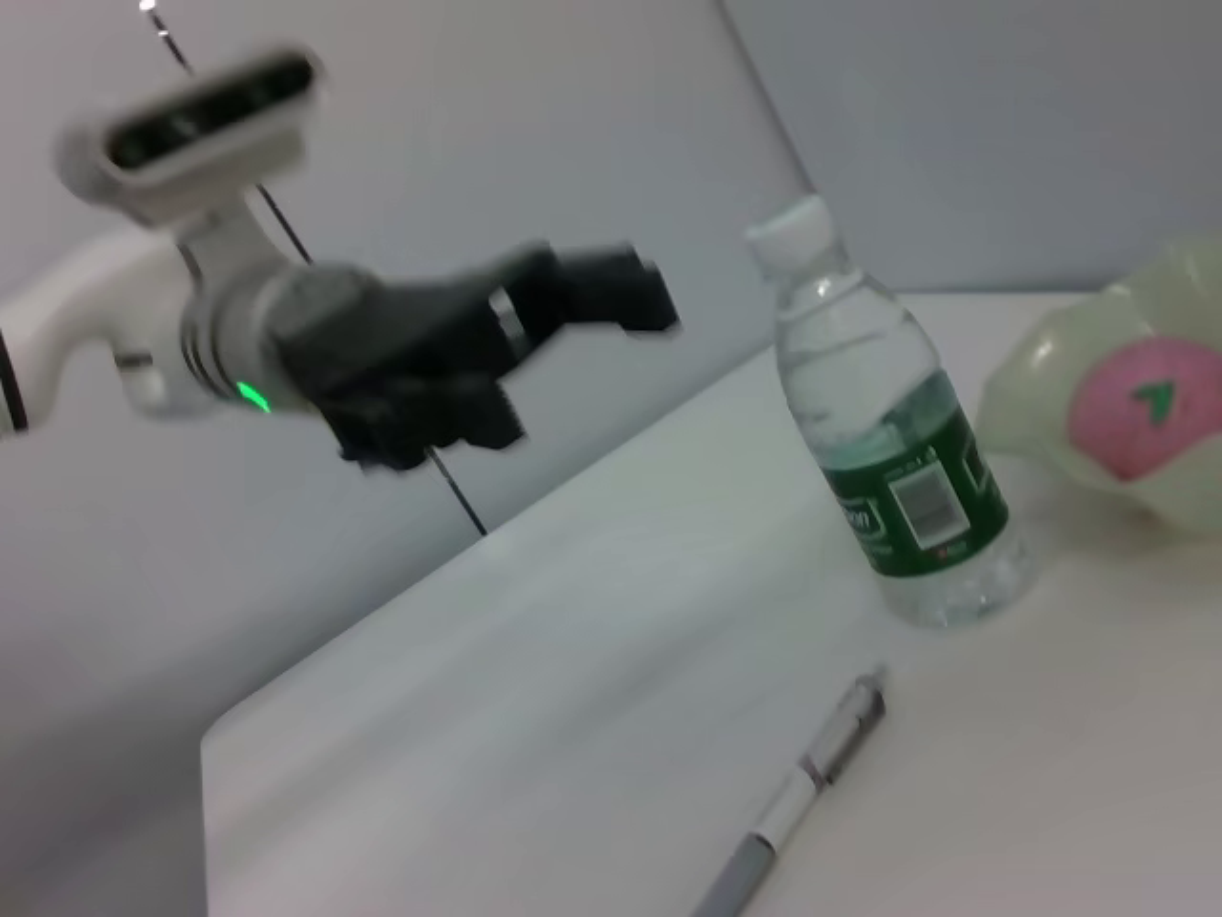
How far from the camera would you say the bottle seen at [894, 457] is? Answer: Estimated at 17 in.
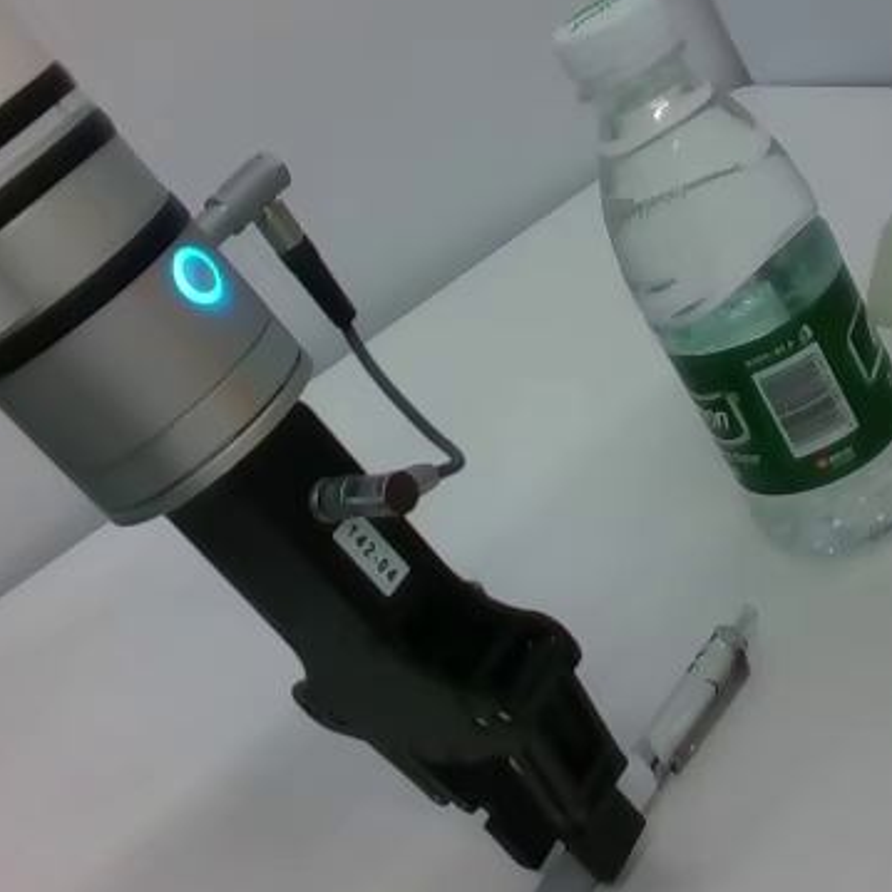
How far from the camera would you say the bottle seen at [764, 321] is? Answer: Estimated at 16 in.
